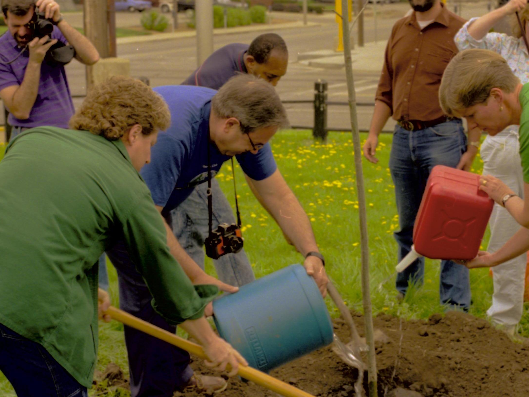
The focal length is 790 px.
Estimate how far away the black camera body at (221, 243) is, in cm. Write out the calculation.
Endpoints: (204, 241), (243, 241)
Physical span ≈ 16.3 cm
Span in pixels = 243 − 204 = 39 px
Depth = focal length × physical span / span in pixels = 790 × 16.3 / 39 = 330.2 cm
